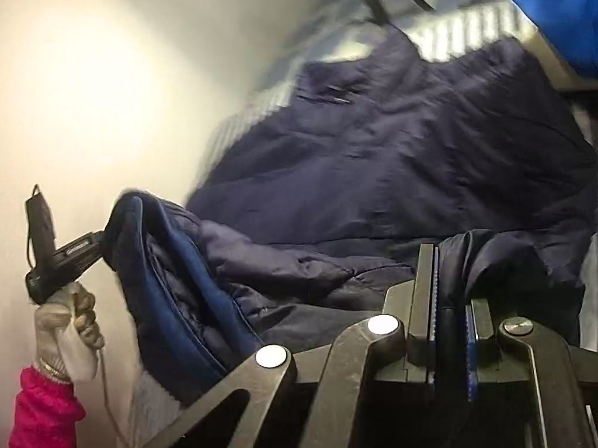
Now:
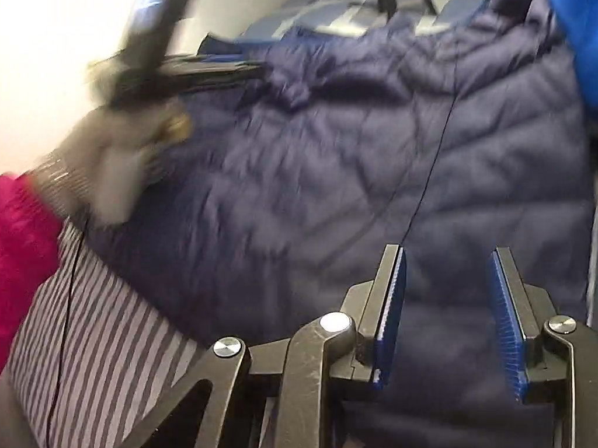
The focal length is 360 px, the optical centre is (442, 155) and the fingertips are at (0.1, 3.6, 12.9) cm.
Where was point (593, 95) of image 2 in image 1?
[578, 51]
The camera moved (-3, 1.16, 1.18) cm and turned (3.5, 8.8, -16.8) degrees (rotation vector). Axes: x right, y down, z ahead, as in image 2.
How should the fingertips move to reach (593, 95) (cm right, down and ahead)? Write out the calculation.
Same point in image 1: (578, 51)
Lens distortion: noticeable, but triangulation still works here
Corrected for the turn = (578, 51) rotated by (-3.5, -8.8, 16.8) degrees = (537, 112)
Disparity in x = 537 - 593 = -56 px
Pixels from centre = 537 - 442 = 95 px
Depth = (focal length * move right - pixels from centre * move ahead) / disparity = (360 * (-3) - 95 * 1.18) / (-56) = (-1080 - 112.1) / (-56) = -1192.1 / (-56) = 21.3 cm
Right of the camera: about 9.6 cm
Down from the camera: about -3.8 cm
Offset = (right, down, depth) - fingertips = (9.6, -3.8, 21.3) - (0.1, 3.6, 12.9) = (9.5, -7.4, 8.4) cm
Would closing now pinch that exact spot? no
